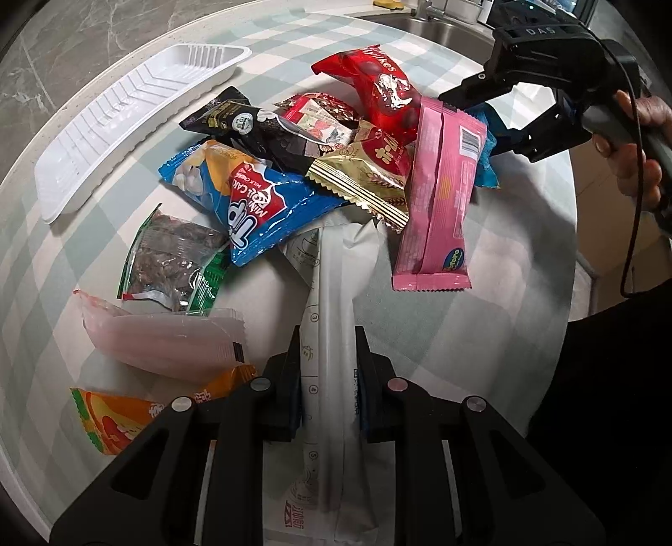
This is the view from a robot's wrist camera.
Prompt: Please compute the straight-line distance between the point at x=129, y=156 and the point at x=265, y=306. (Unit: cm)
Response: 20.9 cm

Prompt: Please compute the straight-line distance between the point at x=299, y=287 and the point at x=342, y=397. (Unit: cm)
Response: 7.1 cm

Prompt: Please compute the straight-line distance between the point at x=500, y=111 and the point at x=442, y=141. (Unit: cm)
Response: 24.0 cm

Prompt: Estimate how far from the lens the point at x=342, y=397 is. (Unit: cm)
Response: 7.9 cm

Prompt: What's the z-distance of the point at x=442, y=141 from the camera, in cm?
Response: 12.2 cm

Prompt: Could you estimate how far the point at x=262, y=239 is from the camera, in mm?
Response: 117 mm

